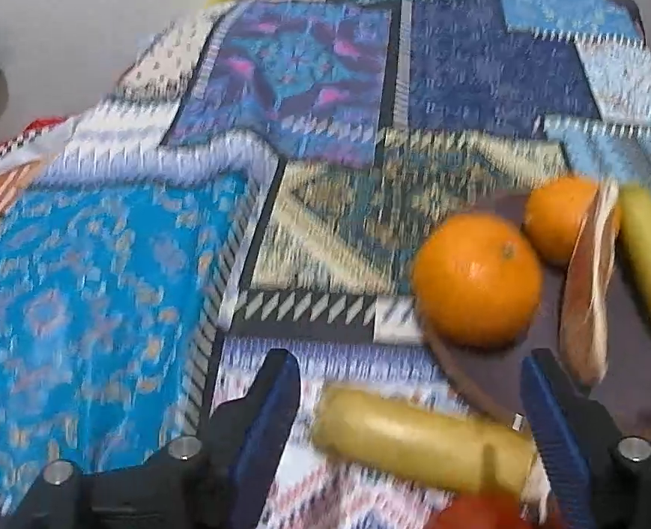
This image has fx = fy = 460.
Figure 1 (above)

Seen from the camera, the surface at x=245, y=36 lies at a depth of 431 millimeters.
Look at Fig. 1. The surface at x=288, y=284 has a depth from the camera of 282 millimeters.
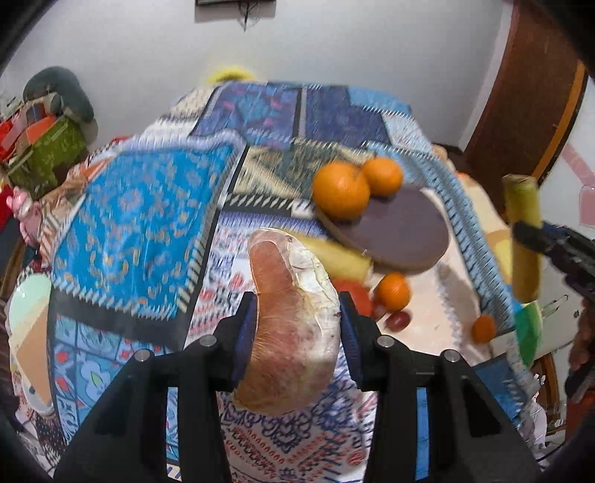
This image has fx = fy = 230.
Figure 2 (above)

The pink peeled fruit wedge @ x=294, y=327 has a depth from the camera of 103 millimeters.
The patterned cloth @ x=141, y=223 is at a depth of 214 millimeters.
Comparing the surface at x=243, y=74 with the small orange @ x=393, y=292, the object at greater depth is the surface at x=243, y=74.
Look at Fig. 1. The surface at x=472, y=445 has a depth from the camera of 184 millimeters.
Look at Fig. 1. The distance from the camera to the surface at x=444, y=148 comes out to 369 millimeters.
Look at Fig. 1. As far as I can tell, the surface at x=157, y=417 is 224 millimeters from the camera.
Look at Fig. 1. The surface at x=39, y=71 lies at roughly 1146 millimeters from the camera.
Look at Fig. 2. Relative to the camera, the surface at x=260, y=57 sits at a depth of 930 millimeters.
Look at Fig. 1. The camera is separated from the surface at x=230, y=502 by 71 millimeters.
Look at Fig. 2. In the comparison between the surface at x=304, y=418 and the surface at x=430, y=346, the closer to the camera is the surface at x=304, y=418.
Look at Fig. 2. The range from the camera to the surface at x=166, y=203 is 236 millimeters.
